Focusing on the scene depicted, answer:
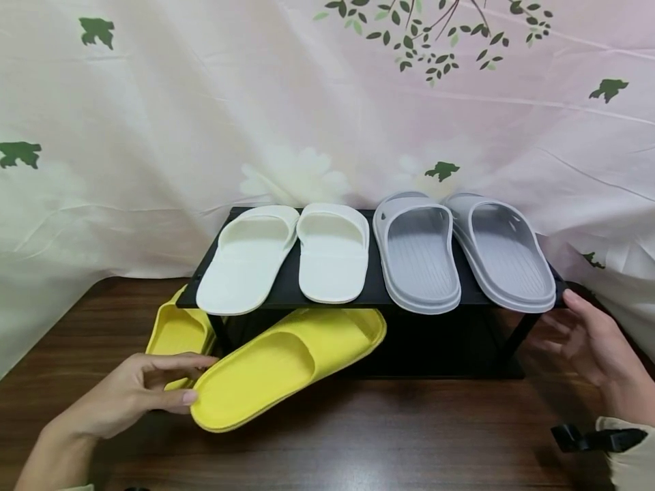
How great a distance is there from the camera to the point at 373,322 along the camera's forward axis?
41.5cm

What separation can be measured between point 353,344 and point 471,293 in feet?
0.524

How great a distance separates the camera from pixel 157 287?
655mm

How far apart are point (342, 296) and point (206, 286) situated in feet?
0.496

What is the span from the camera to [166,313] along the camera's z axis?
0.552 m

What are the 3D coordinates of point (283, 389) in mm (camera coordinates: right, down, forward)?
(-49, 182, 366)

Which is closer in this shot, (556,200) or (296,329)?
(296,329)

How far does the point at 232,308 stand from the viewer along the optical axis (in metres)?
0.337

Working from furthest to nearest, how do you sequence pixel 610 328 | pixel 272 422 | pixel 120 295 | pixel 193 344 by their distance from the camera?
pixel 120 295, pixel 193 344, pixel 272 422, pixel 610 328

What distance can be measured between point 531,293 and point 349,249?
8.91 inches

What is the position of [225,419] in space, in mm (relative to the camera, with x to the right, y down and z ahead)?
(-110, 211, 357)

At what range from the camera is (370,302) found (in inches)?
13.98

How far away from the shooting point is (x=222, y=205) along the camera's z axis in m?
0.519

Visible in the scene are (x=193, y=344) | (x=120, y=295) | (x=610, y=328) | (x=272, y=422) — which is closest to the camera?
(x=610, y=328)

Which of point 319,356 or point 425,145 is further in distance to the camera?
point 425,145

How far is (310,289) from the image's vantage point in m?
0.356

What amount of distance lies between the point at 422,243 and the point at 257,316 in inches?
13.53

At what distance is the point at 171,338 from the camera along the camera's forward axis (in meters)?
0.533

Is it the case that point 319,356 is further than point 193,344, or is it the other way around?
point 193,344

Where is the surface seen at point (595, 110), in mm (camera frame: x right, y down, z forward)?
(361, -202, 389)

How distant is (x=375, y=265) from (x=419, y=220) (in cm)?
13.2

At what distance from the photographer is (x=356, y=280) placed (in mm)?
371

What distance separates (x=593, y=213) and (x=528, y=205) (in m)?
0.089
